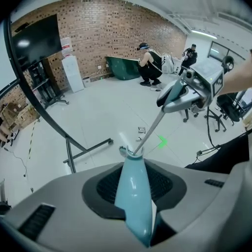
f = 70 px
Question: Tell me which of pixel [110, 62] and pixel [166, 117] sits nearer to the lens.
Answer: pixel [166, 117]

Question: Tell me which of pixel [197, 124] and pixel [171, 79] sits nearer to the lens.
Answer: pixel [197, 124]

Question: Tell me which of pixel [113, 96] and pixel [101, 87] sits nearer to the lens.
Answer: pixel [113, 96]

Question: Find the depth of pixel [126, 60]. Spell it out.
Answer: one hundred forty centimetres

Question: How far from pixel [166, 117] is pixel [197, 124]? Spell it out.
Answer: fifty-nine centimetres

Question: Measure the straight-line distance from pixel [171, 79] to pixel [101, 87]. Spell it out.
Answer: two hundred fifty centimetres

